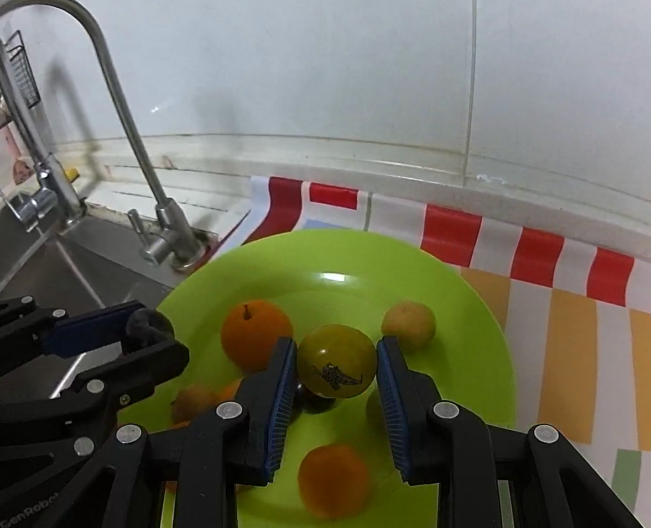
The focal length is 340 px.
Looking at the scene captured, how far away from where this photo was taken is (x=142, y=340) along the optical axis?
5.34 inches

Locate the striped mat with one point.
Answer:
[636,344]

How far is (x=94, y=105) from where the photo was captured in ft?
1.152

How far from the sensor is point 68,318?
0.126m

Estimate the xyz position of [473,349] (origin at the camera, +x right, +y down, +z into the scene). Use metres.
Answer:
(0.078, 0.046, 0.166)

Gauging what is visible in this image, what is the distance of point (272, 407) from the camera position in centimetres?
8.3

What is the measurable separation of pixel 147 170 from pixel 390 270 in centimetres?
19.3

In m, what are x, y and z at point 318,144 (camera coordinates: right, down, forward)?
(-0.006, -0.097, 0.266)

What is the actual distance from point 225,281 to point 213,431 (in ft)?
0.530

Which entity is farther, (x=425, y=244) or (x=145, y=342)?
(x=425, y=244)

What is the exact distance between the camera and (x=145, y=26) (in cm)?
23.5

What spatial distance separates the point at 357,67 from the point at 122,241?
0.990ft

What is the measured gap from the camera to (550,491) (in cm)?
4.6

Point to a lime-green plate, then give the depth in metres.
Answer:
(453, 295), 0.189 metres

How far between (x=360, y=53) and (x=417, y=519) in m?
0.266

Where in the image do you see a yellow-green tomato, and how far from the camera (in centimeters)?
(336, 361), 11.2 centimeters

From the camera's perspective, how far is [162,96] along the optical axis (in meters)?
0.296

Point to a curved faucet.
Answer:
(121, 107)

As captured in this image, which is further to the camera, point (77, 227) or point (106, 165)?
point (106, 165)

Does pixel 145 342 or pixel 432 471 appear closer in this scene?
pixel 432 471

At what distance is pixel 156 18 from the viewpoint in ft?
0.741
